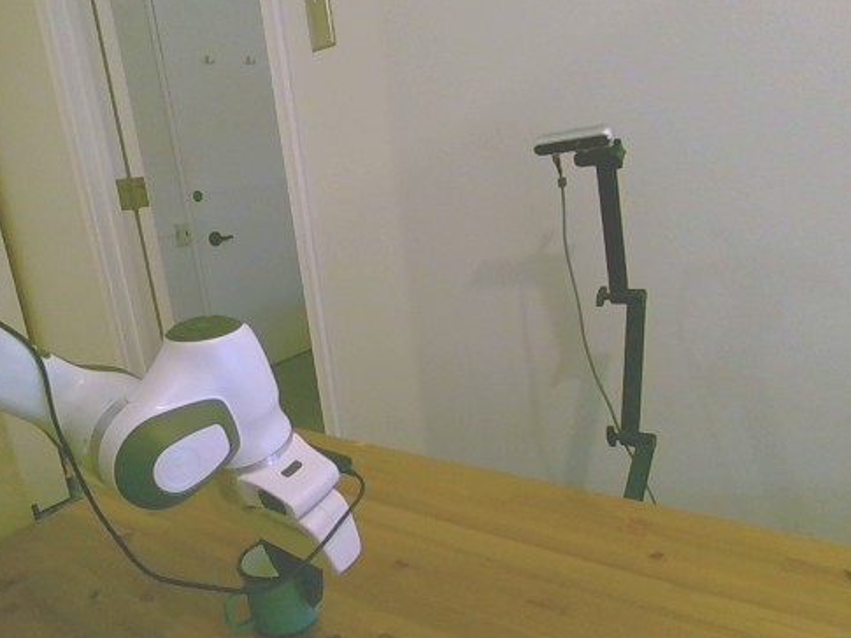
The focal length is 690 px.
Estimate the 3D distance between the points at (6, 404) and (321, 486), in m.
0.279
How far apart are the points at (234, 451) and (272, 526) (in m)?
0.133
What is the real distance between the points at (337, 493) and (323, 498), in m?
0.015
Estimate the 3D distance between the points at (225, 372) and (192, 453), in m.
0.074
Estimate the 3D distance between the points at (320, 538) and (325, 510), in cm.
2.5
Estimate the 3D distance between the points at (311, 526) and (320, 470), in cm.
5.0
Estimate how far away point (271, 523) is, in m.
0.690
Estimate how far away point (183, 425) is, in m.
0.558
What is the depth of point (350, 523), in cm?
64.5
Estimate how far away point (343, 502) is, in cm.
64.2
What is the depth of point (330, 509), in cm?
63.3
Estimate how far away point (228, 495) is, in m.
0.657
